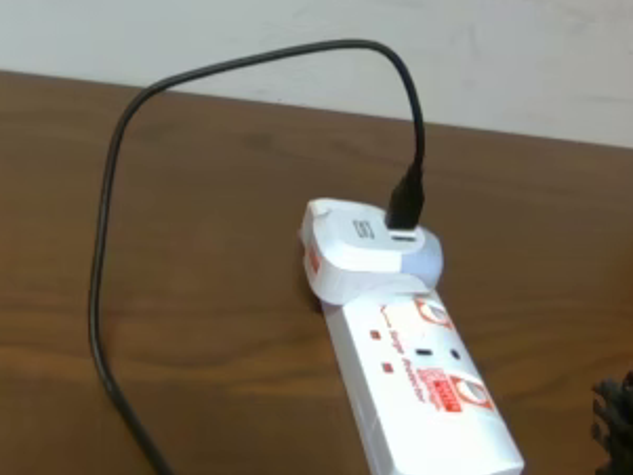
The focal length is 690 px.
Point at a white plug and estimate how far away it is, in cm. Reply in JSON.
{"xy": [442, 457], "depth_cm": 26.8}
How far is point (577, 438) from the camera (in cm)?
32.4
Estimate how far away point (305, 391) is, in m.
0.322
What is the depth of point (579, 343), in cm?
38.7
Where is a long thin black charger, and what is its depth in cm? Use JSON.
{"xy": [406, 198], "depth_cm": 35.3}
